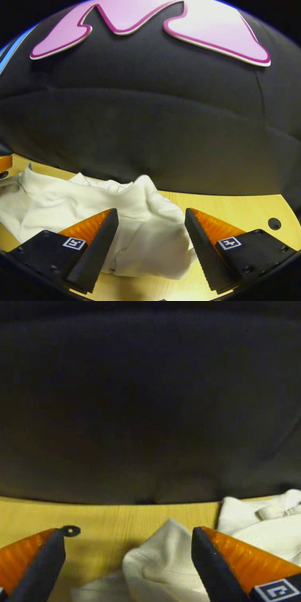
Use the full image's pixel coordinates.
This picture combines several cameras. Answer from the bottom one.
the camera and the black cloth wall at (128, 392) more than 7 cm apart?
Yep.
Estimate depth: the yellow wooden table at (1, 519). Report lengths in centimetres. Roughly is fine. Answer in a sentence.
It's 28 cm away.
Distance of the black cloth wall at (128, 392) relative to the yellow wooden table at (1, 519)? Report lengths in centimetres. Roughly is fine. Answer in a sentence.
My estimate is 26 cm.
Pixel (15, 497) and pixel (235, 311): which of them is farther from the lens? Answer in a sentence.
Pixel (15, 497) lies farther out.
